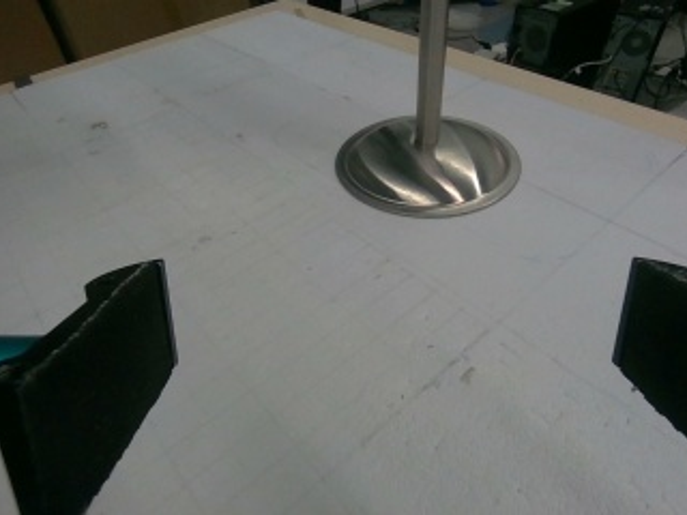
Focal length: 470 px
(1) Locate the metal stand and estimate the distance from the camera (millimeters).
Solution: <428, 162>, 365 mm
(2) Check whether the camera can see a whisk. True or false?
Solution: False.
